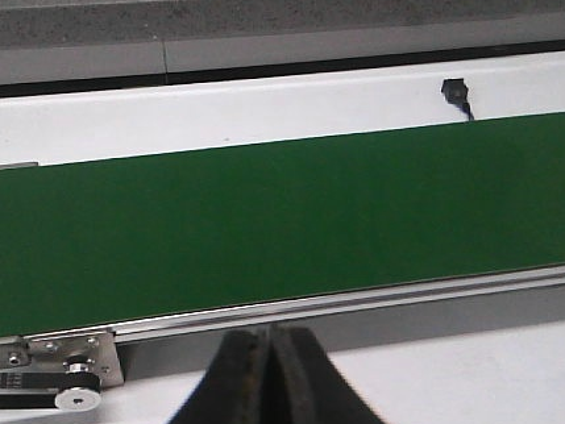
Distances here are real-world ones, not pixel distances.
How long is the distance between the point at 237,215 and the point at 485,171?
18.6 cm

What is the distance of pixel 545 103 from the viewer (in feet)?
2.16

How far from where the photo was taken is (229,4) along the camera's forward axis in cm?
60.2

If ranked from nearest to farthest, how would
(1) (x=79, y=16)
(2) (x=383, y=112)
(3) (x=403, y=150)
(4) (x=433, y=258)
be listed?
(4) (x=433, y=258), (3) (x=403, y=150), (1) (x=79, y=16), (2) (x=383, y=112)

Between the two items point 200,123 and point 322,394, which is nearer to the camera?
point 322,394

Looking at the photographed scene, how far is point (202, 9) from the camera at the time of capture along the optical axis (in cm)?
60.3

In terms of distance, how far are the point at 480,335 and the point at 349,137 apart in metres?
0.18

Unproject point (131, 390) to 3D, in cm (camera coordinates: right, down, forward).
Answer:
(-10.2, 12.0, 43.2)

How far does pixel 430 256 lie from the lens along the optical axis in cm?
42.7

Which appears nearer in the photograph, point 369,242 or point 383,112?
point 369,242

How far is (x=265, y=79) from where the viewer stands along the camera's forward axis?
2.208 feet

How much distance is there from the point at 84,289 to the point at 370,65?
41.5 cm

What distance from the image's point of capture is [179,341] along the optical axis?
45.8 centimetres

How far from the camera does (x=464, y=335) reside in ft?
1.54

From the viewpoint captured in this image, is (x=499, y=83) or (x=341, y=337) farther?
(x=499, y=83)

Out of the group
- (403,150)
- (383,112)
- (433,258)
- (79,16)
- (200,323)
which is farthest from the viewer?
(383,112)

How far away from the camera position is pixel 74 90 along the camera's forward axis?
25.69 inches

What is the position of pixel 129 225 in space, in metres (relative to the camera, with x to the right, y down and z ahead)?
(-0.105, 0.009, 0.440)

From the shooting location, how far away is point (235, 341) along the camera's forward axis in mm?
111

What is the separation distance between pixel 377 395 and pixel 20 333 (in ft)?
0.76

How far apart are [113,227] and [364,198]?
0.18 m

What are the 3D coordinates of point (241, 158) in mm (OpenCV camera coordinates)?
(-31, -40, 488)

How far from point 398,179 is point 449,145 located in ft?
0.19
